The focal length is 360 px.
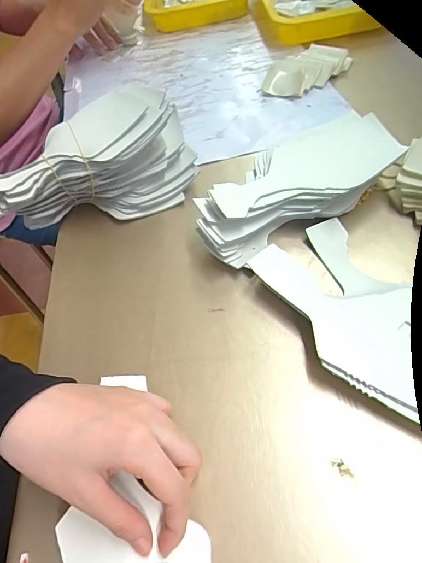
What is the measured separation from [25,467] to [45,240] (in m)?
0.588

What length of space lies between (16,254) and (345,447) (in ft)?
4.268

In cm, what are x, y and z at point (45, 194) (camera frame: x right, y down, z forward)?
(-17.2, -9.0, 38.0)

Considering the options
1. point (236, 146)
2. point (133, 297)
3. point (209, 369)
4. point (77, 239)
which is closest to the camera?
point (209, 369)

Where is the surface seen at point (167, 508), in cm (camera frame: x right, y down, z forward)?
(-2.5, 13.0, 20.9)

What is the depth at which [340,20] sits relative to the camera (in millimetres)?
512

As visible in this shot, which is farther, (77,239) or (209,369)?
(77,239)

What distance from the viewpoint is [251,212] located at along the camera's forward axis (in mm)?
332

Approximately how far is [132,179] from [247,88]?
0.240 metres

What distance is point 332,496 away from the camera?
230 millimetres

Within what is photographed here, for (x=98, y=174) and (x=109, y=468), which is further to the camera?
(x=98, y=174)

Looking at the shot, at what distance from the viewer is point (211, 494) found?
24.0 cm

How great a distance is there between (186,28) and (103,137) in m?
0.391

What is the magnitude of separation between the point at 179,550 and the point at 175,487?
4.7 centimetres

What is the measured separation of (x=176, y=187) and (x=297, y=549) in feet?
1.093

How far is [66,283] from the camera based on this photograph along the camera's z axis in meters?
0.359

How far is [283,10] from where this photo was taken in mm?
573

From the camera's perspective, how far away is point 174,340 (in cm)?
31.1

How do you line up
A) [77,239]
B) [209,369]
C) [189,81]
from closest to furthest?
[209,369]
[77,239]
[189,81]

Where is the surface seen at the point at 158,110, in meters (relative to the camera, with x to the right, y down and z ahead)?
(-0.053, -0.171, 0.364)

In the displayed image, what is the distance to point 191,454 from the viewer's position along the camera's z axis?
0.768 feet

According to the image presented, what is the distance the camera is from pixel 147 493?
234 millimetres

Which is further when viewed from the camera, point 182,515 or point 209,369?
point 209,369
